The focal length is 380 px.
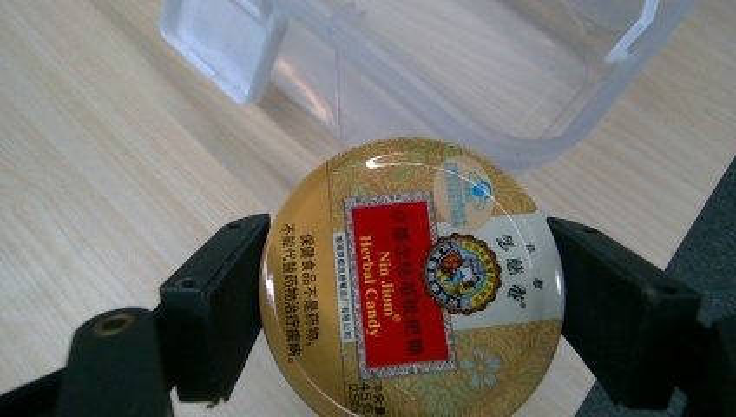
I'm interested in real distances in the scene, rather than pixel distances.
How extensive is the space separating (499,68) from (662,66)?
12.7 cm

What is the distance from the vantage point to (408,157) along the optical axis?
0.278 feet

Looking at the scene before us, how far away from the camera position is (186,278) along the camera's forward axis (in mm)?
66

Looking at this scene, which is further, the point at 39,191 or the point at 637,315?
the point at 39,191

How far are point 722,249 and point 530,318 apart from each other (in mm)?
1307

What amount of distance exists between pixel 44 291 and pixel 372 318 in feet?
0.708

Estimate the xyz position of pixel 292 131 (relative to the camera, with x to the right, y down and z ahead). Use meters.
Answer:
(-0.048, -0.049, 0.243)

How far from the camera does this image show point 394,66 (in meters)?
0.263

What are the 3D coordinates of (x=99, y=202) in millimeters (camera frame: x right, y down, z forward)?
(-156, -3, 219)

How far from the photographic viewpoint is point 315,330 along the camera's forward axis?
7.7cm

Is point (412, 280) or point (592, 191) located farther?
point (592, 191)

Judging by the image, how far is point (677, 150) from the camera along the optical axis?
0.848 feet

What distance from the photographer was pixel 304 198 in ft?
0.271

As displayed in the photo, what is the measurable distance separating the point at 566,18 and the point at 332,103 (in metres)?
0.195

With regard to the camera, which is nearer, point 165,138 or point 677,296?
point 677,296

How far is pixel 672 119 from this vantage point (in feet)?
0.874

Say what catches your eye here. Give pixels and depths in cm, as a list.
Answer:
- round candy tin [412, 287]: 7.8 cm

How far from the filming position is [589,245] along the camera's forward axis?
0.259ft
